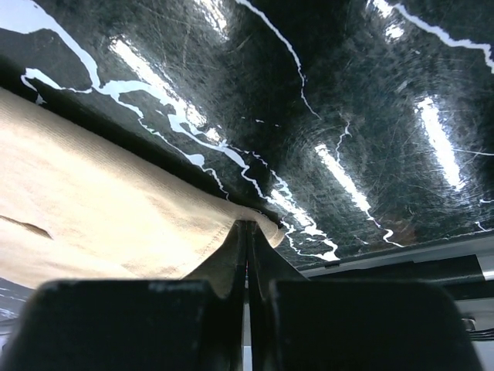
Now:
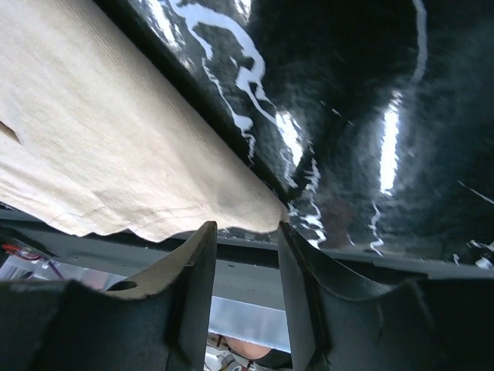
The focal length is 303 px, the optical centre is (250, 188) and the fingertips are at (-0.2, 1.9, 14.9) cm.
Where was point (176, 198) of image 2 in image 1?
[184, 249]
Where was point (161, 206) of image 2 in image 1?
[178, 261]
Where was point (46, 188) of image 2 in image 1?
[88, 275]
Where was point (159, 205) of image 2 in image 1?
[176, 260]
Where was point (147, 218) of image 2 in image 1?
[172, 275]
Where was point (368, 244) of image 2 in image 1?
[381, 239]
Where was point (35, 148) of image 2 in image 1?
[62, 239]
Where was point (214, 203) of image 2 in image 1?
[215, 242]
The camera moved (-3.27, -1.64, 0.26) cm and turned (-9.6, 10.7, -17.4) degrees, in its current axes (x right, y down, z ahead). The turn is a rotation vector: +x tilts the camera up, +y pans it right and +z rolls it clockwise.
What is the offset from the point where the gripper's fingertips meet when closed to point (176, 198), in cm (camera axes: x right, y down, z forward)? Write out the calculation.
In image 1: (184, 249)
Lens distortion: small
With the camera's turn undone = (184, 249) rotated by (9.6, -10.7, 17.4) degrees = (115, 168)
Shift in x = 115 - 176 = -61 px
Pixels from centre = 115 - 250 = -135 px
Depth = (focal length * move right - pixels from centre * move ahead) / shift = (303 * (-3.27) - (-135) * 0.26) / (-61) = (-990.81 - (-35.1)) / (-61) = -955.71 / (-61) = 15.7 cm
Right of the camera = (x - centre x) * depth / focal length = (176 - 250) * 15.7 / 303 = -3.8 cm
Down from the camera = (y - centre y) * depth / focal length = (198 - 188) * 15.7 / 303 = 0.5 cm
From the fingertips = (right, down, depth) - fingertips = (-3.8, 0.5, 15.7) - (-0.2, 1.9, 14.9) = (-3.6, -1.4, 0.8) cm
Is that point where the fingertips would close? no
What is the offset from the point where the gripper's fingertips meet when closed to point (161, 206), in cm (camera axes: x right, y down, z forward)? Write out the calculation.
In image 1: (178, 261)
Lens distortion: small
With the camera's turn undone = (178, 261) rotated by (9.6, -10.7, 17.4) degrees = (105, 178)
Shift in x = 105 - 161 = -56 px
Pixels from centre = 105 - 250 = -145 px
Depth = (focal length * move right - pixels from centre * move ahead) / shift = (303 * (-3.27) - (-145) * 0.26) / (-56) = (-990.81 - (-37.7)) / (-56) = -953.11 / (-56) = 17.0 cm
Right of the camera = (x - centre x) * depth / focal length = (161 - 250) * 17.0 / 303 = -5.0 cm
Down from the camera = (y - centre y) * depth / focal length = (206 - 188) * 17.0 / 303 = 1.0 cm
From the fingertips = (right, down, depth) - fingertips = (-5.0, 1.0, 17.0) - (-0.2, 1.9, 14.9) = (-4.8, -0.9, 2.1) cm
Is that point where the fingertips would close? no
